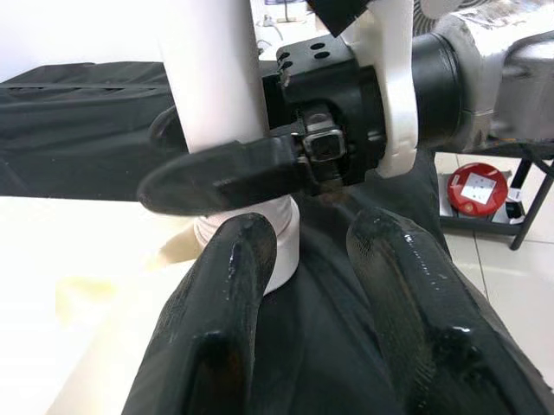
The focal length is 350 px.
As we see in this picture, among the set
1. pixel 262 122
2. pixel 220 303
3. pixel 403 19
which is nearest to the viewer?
pixel 220 303

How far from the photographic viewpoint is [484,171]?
1.006 m

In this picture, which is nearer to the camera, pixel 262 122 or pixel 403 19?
pixel 403 19

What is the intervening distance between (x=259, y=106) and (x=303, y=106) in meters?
0.025

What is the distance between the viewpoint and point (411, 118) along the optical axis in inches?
4.82

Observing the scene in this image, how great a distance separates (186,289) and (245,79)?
0.097m

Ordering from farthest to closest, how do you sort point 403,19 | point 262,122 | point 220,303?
point 262,122 → point 403,19 → point 220,303

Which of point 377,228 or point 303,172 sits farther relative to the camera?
point 303,172

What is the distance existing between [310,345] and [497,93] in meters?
0.140

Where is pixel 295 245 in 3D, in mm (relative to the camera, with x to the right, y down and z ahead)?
(10, 24, 215)

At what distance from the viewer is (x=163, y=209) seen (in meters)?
0.137

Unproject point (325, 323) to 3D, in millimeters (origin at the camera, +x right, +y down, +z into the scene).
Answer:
(24, 64, 189)

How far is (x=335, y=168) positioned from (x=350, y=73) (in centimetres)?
3.4

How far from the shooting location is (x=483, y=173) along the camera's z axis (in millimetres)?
1006

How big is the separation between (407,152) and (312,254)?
0.117m

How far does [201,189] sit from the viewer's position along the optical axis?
12.8 centimetres

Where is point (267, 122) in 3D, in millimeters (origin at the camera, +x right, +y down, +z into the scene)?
(-6, -37, 152)

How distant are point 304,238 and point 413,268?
0.179 meters

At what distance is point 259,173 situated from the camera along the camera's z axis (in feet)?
0.409

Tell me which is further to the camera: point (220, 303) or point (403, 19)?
point (403, 19)

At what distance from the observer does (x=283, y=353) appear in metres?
0.179

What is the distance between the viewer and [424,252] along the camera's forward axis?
67 millimetres

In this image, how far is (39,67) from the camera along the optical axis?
0.541m
